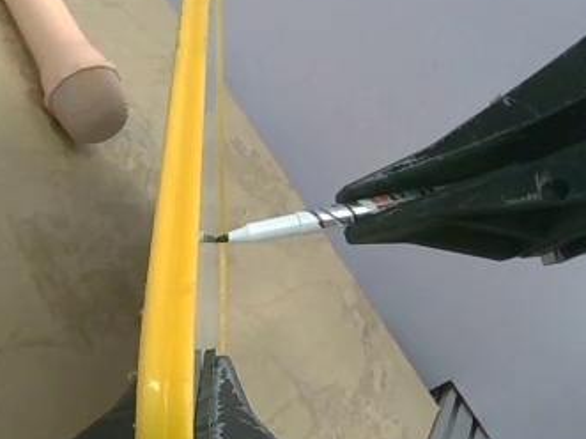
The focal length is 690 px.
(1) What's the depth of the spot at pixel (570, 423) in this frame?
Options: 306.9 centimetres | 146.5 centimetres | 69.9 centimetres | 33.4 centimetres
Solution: 69.9 centimetres
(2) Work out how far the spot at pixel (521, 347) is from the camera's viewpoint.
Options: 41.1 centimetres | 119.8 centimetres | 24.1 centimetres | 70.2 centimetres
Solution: 70.2 centimetres
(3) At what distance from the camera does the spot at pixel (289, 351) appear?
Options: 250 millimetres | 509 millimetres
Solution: 509 millimetres
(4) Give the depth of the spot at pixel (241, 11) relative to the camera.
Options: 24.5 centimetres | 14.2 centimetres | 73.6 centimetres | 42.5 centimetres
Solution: 73.6 centimetres
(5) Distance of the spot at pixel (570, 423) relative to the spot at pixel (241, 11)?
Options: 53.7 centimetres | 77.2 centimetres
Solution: 53.7 centimetres
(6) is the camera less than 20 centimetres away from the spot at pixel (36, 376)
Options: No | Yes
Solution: No
